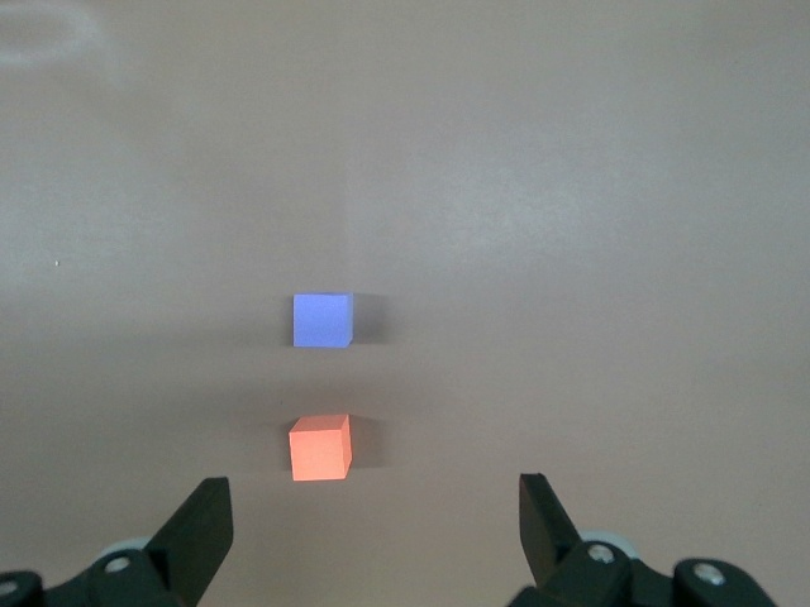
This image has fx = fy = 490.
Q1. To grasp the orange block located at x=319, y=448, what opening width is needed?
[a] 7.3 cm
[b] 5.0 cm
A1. a

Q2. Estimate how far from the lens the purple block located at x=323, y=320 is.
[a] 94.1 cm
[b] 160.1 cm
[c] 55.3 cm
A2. c

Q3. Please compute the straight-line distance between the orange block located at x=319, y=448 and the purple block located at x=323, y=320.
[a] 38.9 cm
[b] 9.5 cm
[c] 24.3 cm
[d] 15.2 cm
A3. d

